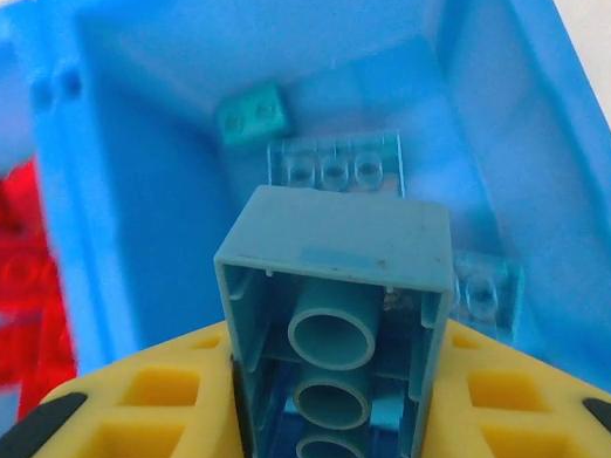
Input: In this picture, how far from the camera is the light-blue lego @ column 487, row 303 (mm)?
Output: 201 mm.
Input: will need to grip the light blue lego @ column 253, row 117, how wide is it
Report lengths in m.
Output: 0.034 m.
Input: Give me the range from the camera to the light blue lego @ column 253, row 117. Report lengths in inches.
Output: 8.7 in.
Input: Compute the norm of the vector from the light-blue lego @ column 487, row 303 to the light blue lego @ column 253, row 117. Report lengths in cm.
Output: 13.7 cm.
